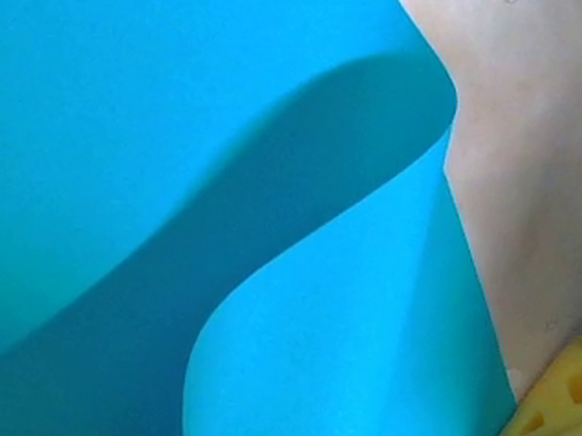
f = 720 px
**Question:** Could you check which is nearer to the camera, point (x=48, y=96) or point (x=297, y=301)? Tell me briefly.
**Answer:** Comparing point (x=48, y=96) with point (x=297, y=301), the nearer to the camera is point (x=48, y=96).

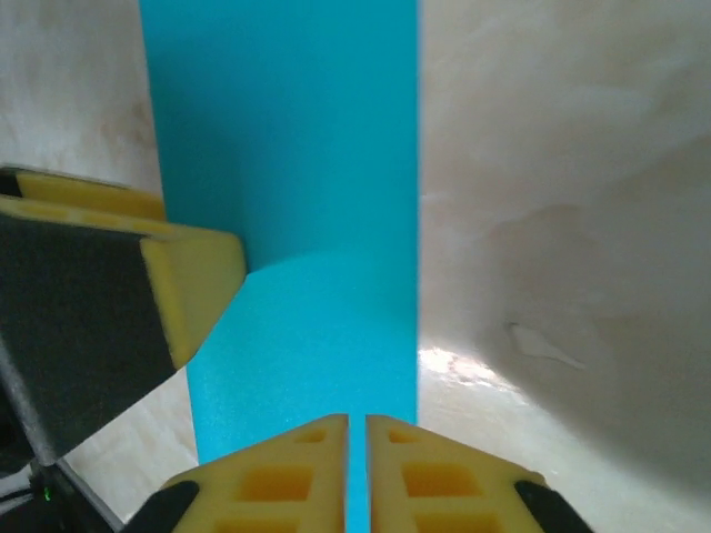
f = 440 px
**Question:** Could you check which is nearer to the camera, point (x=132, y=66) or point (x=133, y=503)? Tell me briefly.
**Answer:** Comparing point (x=132, y=66) with point (x=133, y=503), the nearer to the camera is point (x=132, y=66).

